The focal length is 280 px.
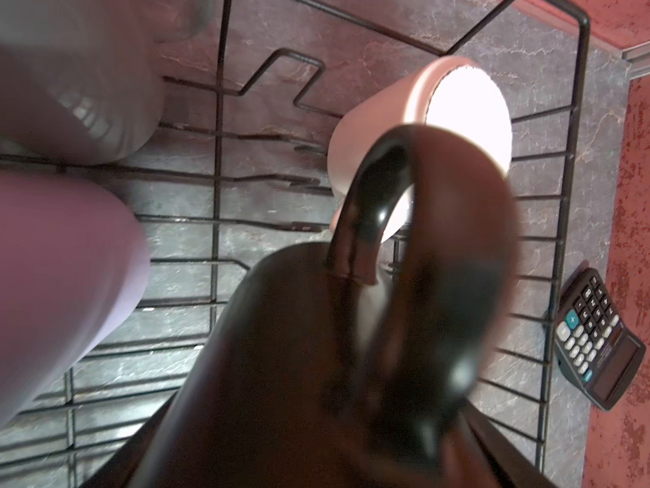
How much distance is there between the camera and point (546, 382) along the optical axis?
194mm

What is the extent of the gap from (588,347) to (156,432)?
1.715ft

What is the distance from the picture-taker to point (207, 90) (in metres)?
0.188

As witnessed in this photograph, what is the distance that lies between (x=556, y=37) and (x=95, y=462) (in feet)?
1.921

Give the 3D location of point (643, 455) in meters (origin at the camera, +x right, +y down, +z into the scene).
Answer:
(0.494, 0.306, 0.466)

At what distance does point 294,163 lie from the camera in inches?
8.66

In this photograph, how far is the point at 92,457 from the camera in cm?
17.9

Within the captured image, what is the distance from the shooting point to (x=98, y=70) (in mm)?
93

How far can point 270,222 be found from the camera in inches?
8.49

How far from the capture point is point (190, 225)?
192 mm

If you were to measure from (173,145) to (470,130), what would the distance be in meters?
0.179

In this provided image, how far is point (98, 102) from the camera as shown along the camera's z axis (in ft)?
0.343

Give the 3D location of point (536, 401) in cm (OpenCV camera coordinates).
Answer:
(14.1, 9.8, 19.6)

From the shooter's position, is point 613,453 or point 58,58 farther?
point 613,453

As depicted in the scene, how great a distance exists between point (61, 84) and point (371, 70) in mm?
219

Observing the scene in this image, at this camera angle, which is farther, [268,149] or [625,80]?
[625,80]

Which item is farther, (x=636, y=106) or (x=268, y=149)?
(x=636, y=106)

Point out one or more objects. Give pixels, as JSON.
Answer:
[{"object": "mug", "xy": [304, 361]}]
